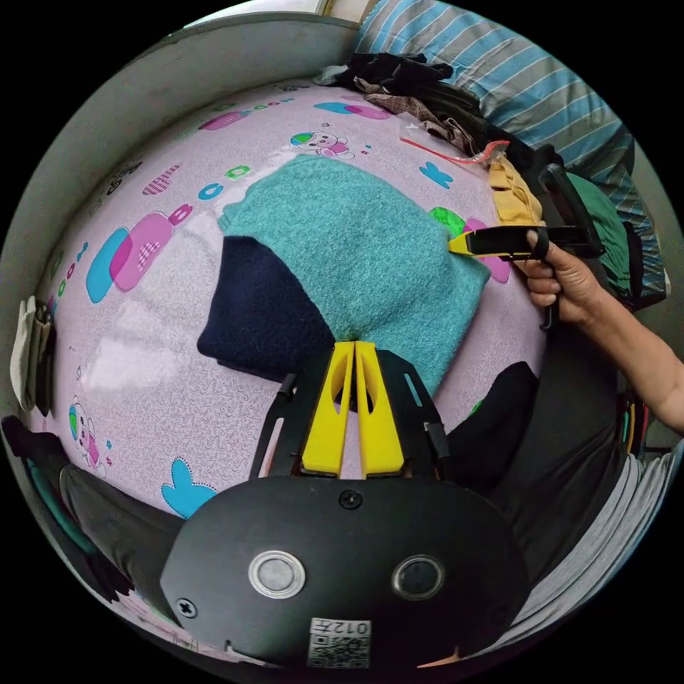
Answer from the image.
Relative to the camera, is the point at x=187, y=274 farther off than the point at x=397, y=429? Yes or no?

yes

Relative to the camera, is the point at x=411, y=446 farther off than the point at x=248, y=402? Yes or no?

no

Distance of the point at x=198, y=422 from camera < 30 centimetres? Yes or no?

yes

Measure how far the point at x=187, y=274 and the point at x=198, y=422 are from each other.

20.2 centimetres

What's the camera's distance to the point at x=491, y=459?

22.0 centimetres

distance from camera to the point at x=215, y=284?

22.7 centimetres

